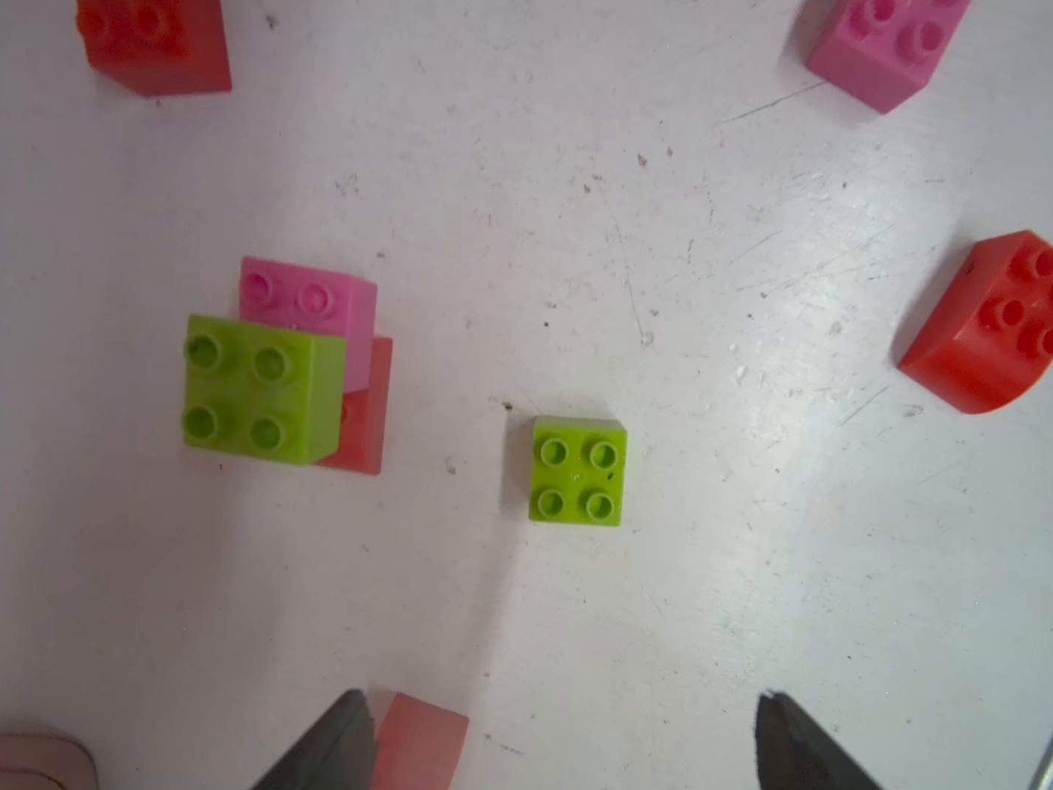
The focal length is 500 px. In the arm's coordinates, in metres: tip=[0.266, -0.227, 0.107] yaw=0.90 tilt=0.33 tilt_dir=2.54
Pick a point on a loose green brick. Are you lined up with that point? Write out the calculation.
Loose green brick: at (577, 470)
Going straight down, the gripper lands at: (563, 545)
Offset right in the image ~ 0.005 m
Offset up in the image ~ 0.031 m
Image right, in the arm's axes = (cos(yaw), sin(yaw)) = (cos(0.90), sin(0.90)) = (0.622, 0.783)
Image up, in the arm's axes = (-sin(yaw), cos(yaw)) = (-0.783, 0.622)
Move = offset right * image right + offset up * image up = 0.005 * (0.622, 0.783) + 0.031 * (-0.783, 0.622) = (-0.021, 0.023) m
Goal = tip + move = (0.266, -0.227) + (-0.021, 0.023) = (0.245, -0.204) m
Length of the move = sqrt((-0.021)**2 + 0.023**2) = 0.031 m
Lined up (within 0.02 m)? 0.031 >= 0.02, so no
